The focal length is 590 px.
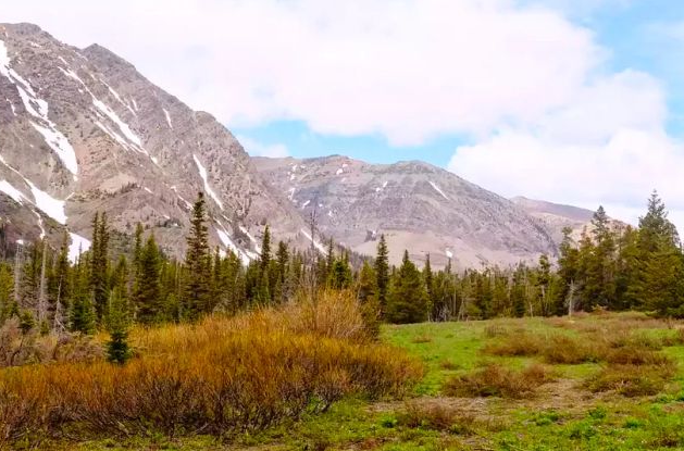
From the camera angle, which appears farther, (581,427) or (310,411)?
(310,411)

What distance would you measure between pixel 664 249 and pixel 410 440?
160ft

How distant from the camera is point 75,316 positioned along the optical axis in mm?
57595

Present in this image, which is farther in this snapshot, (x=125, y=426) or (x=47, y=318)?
(x=47, y=318)

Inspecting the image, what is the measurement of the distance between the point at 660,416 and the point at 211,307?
164 ft

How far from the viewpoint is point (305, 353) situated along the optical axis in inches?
663

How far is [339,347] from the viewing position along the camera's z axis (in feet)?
59.1

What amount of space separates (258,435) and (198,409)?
1.63m

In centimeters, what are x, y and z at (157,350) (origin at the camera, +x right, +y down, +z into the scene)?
(-623, 422, 1974)

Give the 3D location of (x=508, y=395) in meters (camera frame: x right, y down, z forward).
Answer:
(5.04, 5.14, 17.87)

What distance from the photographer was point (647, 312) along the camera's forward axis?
1957 inches

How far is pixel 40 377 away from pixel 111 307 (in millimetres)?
45615

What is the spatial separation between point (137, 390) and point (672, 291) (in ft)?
146

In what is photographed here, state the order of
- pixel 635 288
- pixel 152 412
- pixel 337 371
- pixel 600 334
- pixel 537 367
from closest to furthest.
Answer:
1. pixel 152 412
2. pixel 337 371
3. pixel 537 367
4. pixel 600 334
5. pixel 635 288

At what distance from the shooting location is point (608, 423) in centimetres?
1338

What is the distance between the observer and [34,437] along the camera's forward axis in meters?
13.7

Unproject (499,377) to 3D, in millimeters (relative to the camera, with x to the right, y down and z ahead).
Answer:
(5037, 4871, 18858)

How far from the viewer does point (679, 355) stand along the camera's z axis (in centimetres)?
2366

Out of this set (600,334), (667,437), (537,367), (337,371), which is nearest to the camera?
(667,437)

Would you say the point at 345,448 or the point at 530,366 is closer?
the point at 345,448

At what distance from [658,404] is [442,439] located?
20.4 ft

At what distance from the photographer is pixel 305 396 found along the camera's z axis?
52.3ft

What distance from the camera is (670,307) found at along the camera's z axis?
4600 centimetres
